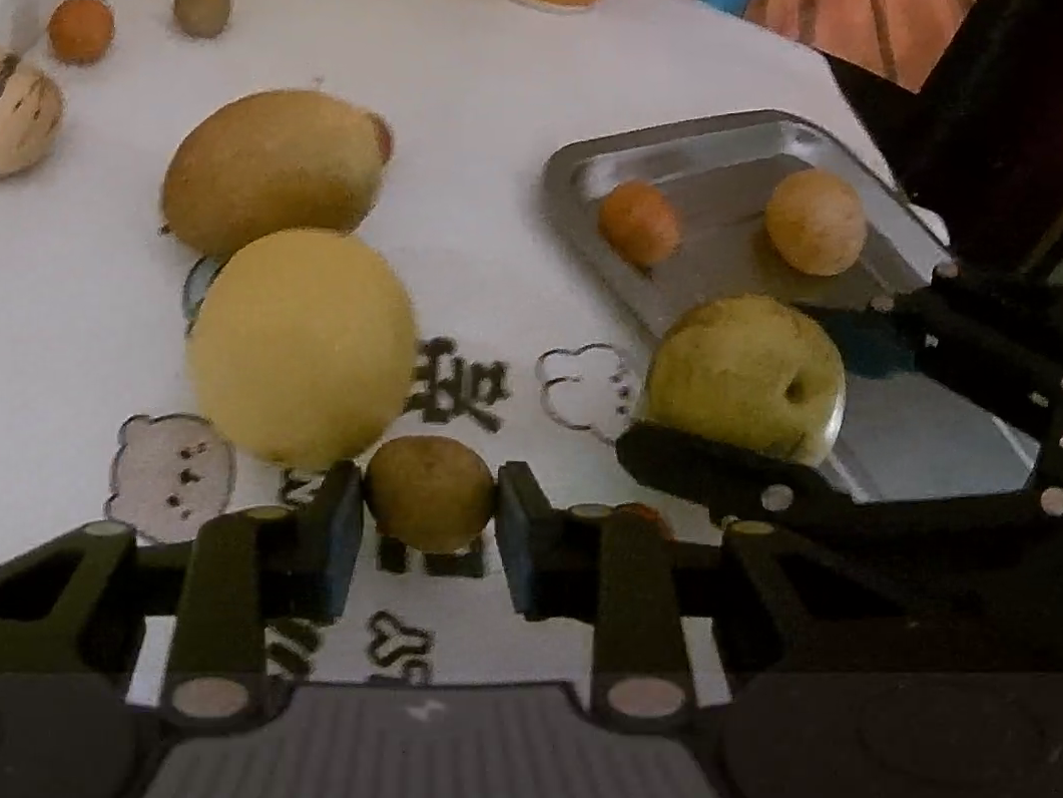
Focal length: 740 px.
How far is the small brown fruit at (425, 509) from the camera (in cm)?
14.4
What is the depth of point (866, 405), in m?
0.253
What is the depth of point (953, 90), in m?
0.782
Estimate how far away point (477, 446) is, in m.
0.208
